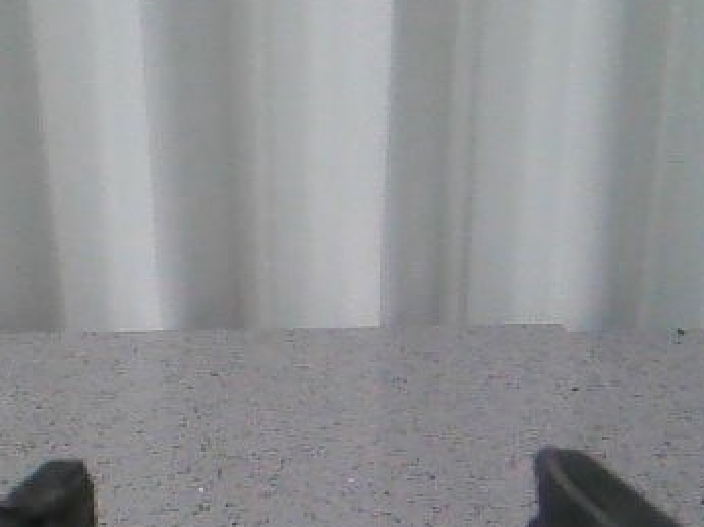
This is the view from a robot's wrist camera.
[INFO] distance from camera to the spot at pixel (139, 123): 65.2 cm
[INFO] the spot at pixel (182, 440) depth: 54.3 cm
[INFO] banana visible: No
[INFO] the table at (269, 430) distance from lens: 55.4 cm
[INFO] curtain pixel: (269, 84)
